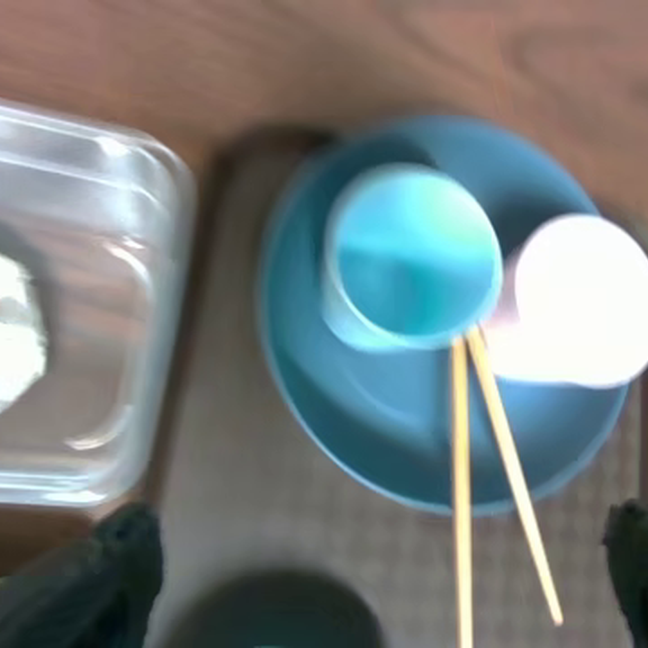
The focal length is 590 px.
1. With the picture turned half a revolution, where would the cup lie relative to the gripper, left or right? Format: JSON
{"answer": "left"}
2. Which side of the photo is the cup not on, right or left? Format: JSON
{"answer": "left"}
